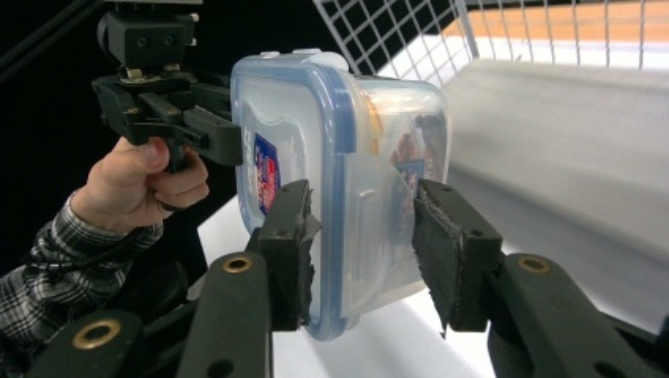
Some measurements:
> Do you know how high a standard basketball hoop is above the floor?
A standard basketball hoop is 10 feet, or about 3.05 metres, above the floor.
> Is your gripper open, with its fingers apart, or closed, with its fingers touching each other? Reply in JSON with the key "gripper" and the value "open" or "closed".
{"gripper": "open"}
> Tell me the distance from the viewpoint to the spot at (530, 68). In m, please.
0.363 m
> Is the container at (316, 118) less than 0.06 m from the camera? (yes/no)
no
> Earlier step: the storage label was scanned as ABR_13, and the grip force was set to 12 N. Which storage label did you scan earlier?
The storage label I scanned earlier was ABR_13.
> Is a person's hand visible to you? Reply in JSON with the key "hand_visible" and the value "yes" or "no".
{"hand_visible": "yes"}
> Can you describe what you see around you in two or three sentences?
A clear plastic container with a blue-edged lid is between my black gripper fingers. On the left, a hand with a plaid sleeve is holding a black mechanical device. Behind the container are a white surface, a pale rounded shape and a wire grid, with a dark background on the left.
